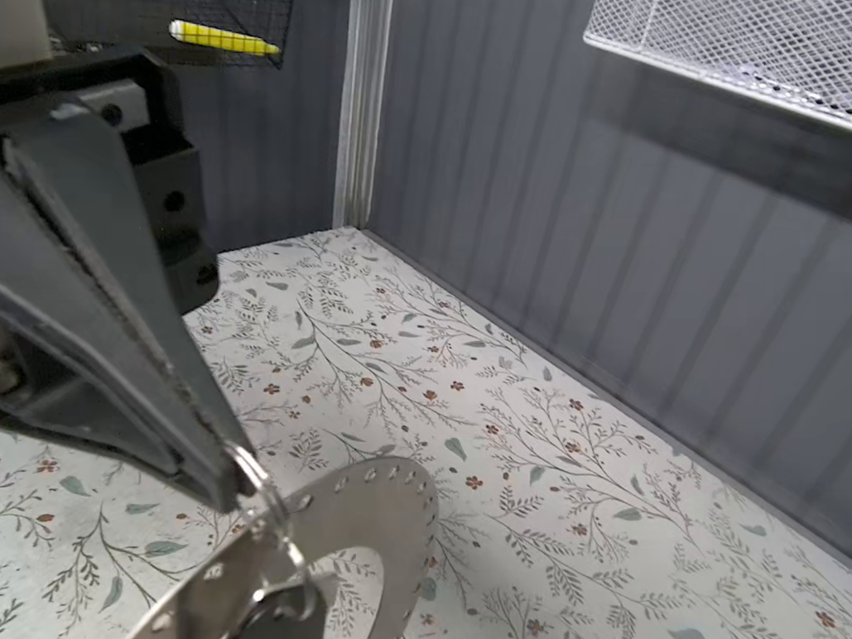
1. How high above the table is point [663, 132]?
28.2 centimeters
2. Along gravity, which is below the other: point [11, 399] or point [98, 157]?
point [11, 399]
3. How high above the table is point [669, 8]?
38.6 centimeters
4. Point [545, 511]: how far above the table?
0.0 centimeters
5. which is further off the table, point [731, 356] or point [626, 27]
point [626, 27]
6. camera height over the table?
39.8 centimeters
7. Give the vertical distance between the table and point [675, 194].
23.1 centimeters
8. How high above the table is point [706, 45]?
36.9 centimeters
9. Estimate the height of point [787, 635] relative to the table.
0.0 centimeters
